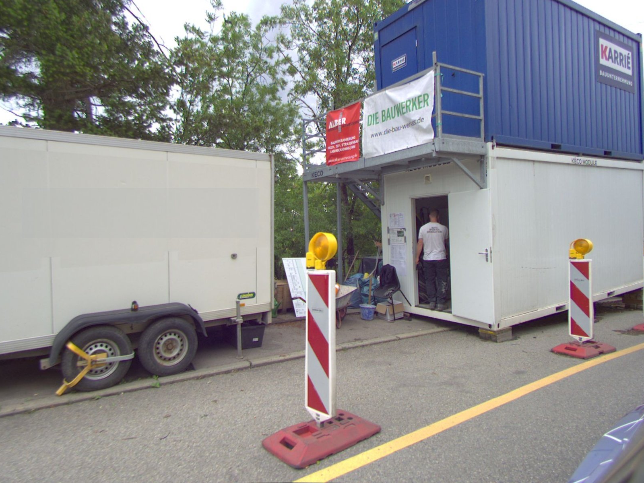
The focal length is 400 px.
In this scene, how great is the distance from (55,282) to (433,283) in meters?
5.87

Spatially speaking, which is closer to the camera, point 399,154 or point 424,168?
point 399,154

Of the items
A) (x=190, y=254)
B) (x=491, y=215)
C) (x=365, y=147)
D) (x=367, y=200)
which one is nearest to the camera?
(x=190, y=254)

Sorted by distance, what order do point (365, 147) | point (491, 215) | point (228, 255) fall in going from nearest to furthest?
point (228, 255)
point (491, 215)
point (365, 147)

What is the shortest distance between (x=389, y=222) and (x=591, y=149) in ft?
13.3

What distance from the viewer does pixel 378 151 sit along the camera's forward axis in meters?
6.64

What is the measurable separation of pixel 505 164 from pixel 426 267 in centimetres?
211

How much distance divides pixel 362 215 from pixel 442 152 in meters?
8.45

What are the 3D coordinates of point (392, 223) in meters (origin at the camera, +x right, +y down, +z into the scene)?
(1.40, -0.34, 8.10)

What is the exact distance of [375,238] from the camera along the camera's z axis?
8.63m

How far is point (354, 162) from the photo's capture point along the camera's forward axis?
23.3ft

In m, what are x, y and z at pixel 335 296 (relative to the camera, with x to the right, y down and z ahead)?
(0.23, 0.93, 7.12)

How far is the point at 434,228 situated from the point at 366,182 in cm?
158

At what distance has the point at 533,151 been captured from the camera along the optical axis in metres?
6.91

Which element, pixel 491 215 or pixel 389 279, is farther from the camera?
pixel 389 279

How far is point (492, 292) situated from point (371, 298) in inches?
92.5

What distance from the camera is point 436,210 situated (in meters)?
7.34

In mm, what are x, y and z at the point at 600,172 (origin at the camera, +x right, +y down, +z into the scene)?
(5515, -1323, 8304)

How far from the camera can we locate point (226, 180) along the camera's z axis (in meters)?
4.87

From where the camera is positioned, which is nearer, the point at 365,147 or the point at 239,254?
the point at 239,254

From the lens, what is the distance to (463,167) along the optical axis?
6273 mm

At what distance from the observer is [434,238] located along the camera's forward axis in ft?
23.8

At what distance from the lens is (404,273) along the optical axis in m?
7.94
